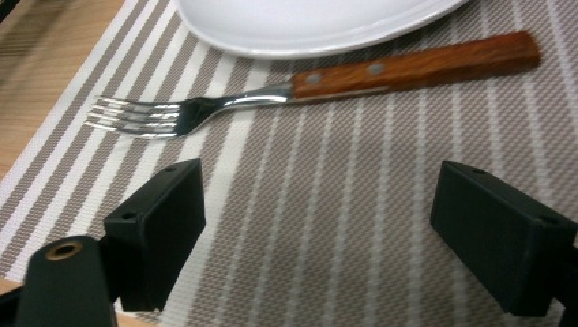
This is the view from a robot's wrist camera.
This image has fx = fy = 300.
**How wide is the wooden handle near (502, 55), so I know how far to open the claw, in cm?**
1.4 centimetres

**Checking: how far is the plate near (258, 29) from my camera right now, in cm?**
16.3 centimetres

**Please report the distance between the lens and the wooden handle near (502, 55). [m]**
0.113 metres

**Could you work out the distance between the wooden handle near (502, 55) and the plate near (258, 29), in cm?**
11.5 centimetres

